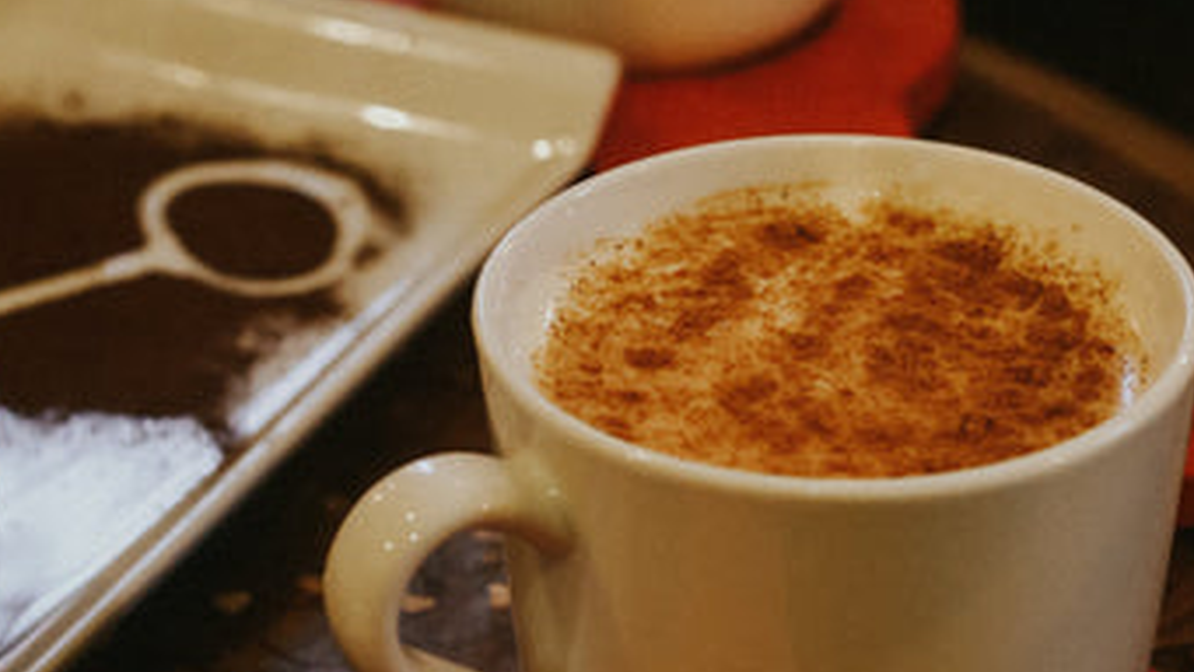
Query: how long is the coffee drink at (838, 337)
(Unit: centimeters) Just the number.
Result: 8.1
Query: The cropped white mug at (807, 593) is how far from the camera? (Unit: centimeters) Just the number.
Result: 55.1
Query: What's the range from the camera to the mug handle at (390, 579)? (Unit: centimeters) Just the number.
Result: 56.1
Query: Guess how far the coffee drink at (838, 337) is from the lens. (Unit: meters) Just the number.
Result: 0.601
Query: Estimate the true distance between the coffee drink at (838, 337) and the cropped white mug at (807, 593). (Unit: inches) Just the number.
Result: 2.4
